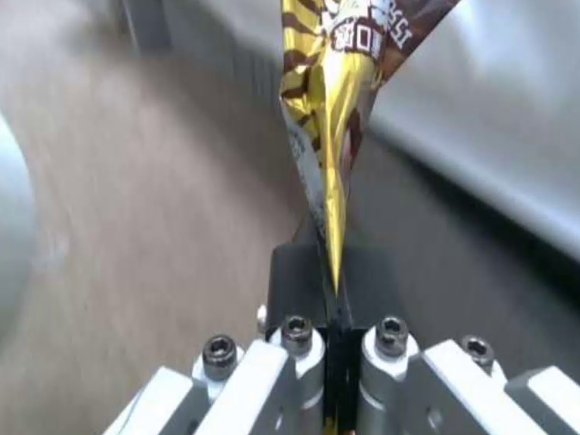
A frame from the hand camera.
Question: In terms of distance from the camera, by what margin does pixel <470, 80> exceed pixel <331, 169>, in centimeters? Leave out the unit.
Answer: 15

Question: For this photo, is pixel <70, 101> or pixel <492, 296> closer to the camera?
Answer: pixel <492, 296>

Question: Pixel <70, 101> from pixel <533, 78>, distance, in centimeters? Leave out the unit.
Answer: 94

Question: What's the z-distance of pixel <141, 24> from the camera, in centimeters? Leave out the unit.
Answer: 94

